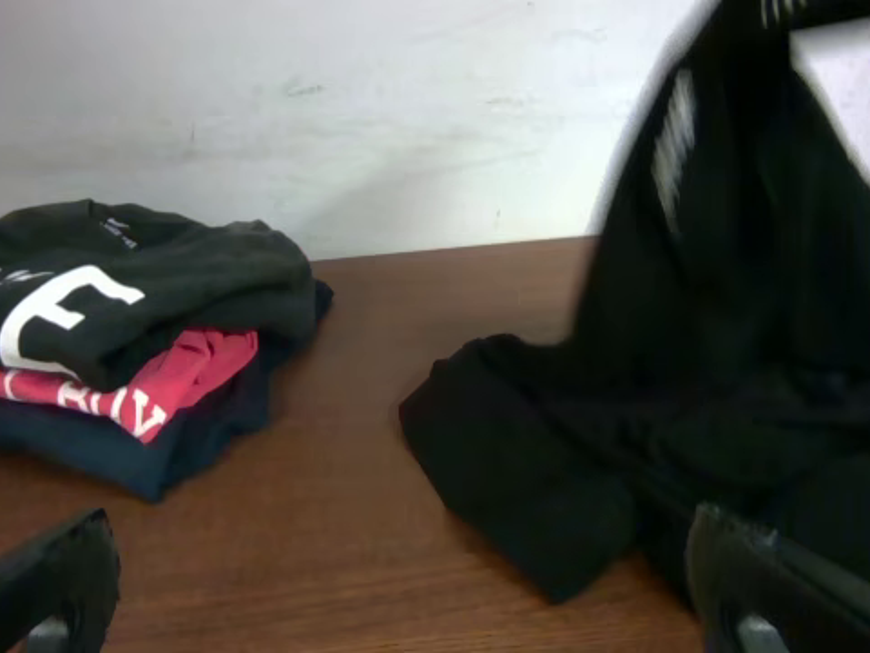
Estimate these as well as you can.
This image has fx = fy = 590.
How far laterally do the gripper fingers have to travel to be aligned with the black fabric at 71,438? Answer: Estimate: 190 mm to the left.
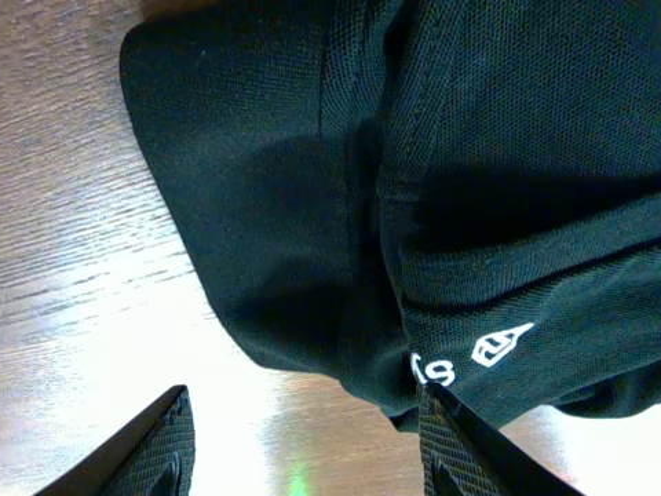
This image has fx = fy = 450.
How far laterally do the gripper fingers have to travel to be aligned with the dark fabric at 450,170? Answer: Estimate: 36 mm to the right.
